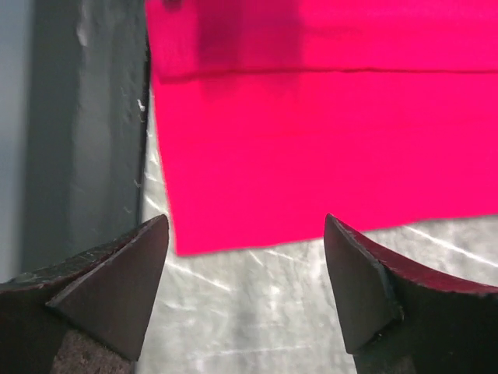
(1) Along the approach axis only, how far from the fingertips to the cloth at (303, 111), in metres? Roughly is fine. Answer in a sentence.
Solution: Along the gripper's pointing direction, the cloth at (303, 111) lies ahead of the fingertips by 0.18 metres.
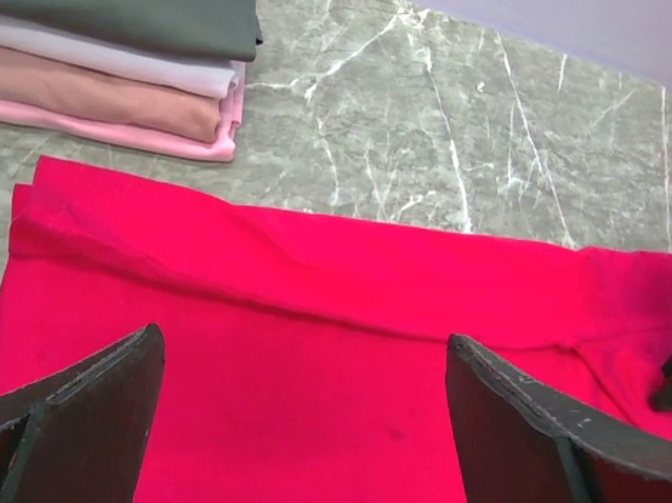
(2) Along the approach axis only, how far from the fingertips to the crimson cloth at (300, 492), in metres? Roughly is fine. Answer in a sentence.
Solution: Along the gripper's pointing direction, the crimson cloth at (300, 492) lies ahead of the fingertips by 0.04 metres.
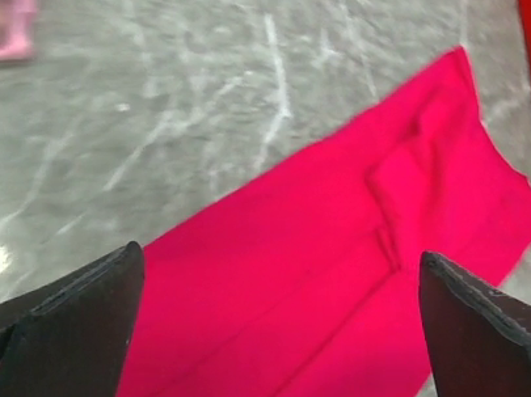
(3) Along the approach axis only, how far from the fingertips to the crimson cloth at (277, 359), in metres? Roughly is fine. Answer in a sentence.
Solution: Along the gripper's pointing direction, the crimson cloth at (277, 359) lies ahead of the fingertips by 0.08 metres.
